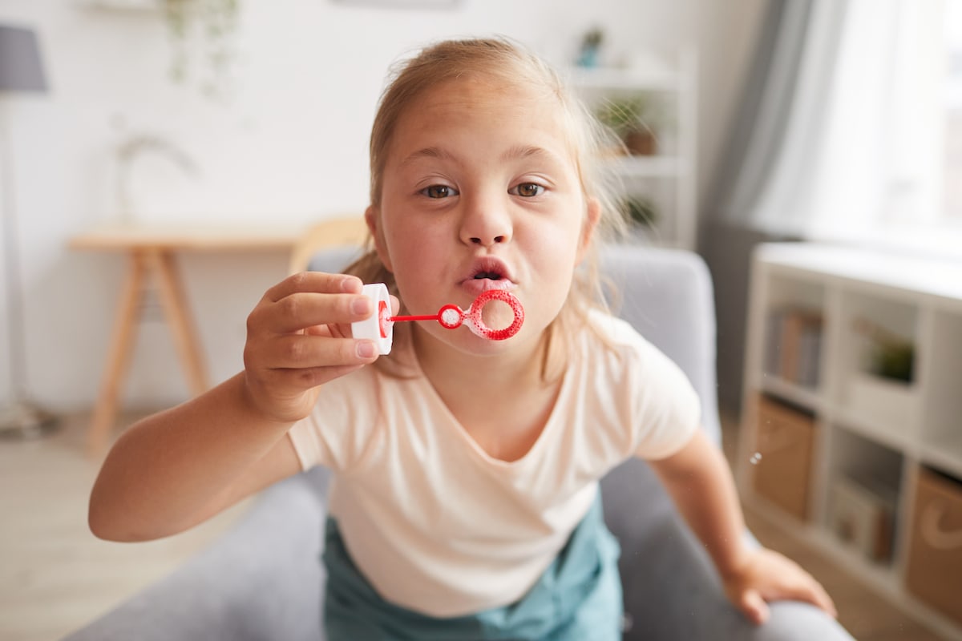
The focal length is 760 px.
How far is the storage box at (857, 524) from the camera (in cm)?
150.6
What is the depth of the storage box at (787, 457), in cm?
161.7
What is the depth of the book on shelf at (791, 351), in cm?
173.7
